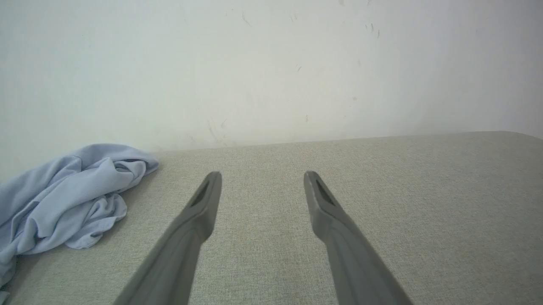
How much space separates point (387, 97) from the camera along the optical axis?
56.8 cm

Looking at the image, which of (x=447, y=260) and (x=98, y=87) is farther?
(x=98, y=87)

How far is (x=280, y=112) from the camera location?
0.570 meters

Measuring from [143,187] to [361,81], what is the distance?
0.535m

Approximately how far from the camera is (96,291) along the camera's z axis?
0.202 meters

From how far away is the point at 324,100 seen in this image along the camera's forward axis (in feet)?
1.839

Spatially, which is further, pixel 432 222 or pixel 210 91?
pixel 210 91

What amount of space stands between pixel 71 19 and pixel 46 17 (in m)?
0.052

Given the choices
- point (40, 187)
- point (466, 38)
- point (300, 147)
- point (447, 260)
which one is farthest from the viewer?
point (466, 38)

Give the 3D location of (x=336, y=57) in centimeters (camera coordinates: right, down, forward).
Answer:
(16.1, -21.6, 50.1)

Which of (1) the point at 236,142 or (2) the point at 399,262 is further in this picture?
(1) the point at 236,142

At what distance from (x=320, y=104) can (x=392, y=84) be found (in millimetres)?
195

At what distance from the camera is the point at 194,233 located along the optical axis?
0.241ft

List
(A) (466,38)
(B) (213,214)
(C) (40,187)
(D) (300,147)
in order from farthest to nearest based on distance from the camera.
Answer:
(A) (466,38)
(D) (300,147)
(C) (40,187)
(B) (213,214)

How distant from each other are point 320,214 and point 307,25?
19.13 inches

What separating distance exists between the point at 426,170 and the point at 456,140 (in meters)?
0.194

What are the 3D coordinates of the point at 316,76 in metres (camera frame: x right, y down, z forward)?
(0.116, -0.177, 0.524)

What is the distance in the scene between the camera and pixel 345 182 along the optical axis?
0.314m

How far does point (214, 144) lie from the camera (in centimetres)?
61.2

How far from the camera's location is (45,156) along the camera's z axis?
1.951 ft

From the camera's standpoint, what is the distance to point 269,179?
1.084 ft

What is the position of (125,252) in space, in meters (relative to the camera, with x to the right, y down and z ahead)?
(-0.164, 0.119, 0.235)

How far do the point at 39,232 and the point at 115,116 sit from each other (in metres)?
0.400
